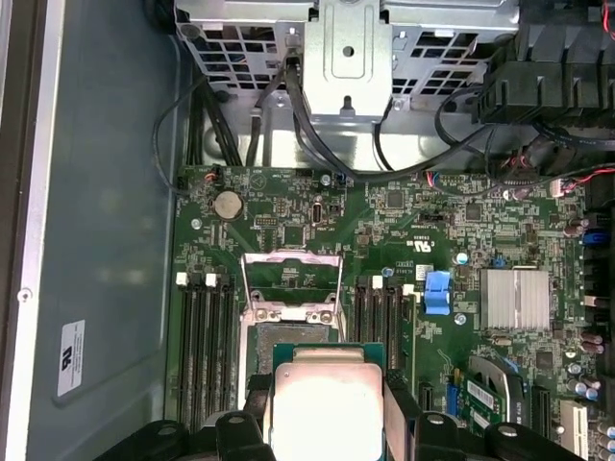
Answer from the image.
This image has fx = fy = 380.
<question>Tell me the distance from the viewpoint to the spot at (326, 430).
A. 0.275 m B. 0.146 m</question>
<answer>B</answer>
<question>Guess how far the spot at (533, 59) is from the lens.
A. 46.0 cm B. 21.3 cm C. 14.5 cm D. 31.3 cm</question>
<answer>B</answer>
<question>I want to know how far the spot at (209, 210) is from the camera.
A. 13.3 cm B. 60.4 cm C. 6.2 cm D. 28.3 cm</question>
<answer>D</answer>
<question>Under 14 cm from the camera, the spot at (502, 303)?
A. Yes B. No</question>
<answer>B</answer>
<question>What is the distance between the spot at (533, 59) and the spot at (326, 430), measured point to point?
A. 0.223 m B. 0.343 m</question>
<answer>A</answer>
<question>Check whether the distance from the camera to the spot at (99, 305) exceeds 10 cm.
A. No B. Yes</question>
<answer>B</answer>
